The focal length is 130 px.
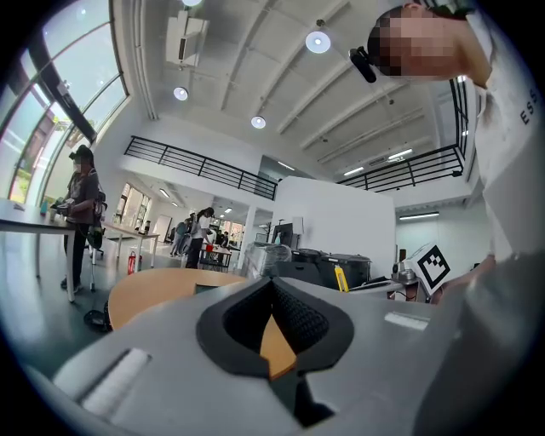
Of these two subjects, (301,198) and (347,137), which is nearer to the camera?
(301,198)

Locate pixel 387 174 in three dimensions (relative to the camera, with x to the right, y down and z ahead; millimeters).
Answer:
(3781, -1354, 3290)

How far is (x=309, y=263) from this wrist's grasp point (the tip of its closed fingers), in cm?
129.3

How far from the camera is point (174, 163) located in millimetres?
3550

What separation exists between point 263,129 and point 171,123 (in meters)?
3.940

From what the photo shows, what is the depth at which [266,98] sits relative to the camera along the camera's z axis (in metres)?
3.921

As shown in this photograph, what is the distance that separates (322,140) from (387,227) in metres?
5.535

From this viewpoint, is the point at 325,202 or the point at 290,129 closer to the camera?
the point at 325,202

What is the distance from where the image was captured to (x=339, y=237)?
2.291 meters

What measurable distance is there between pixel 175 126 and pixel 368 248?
669.9 cm

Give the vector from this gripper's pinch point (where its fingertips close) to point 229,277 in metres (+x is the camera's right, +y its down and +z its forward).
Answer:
(-0.367, 0.454, 0.866)

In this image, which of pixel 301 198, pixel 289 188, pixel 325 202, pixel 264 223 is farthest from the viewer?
pixel 264 223

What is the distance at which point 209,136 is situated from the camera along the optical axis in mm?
4227

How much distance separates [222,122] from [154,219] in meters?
6.224

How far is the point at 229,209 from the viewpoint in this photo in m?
5.913

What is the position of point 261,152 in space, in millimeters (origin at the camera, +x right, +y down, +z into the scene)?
(-520, -2777, 5290)

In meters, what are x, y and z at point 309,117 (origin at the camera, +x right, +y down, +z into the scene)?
(1.569, -4.212, 4.615)

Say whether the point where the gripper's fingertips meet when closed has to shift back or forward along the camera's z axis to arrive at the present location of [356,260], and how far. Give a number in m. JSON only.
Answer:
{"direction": "forward", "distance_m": 1.145}

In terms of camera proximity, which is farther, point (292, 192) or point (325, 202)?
point (292, 192)

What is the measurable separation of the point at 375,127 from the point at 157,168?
8458 mm

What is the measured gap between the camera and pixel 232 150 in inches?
183.99

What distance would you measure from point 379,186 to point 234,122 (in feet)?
20.007

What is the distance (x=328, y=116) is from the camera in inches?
169.89

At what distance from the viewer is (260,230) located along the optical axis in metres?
7.064

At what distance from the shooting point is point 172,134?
11.447 ft

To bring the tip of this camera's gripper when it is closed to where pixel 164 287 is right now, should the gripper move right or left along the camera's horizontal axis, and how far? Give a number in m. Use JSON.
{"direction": "left", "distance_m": 0.569}

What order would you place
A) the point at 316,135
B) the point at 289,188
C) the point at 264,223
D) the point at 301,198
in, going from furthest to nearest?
the point at 264,223 > the point at 316,135 > the point at 289,188 > the point at 301,198
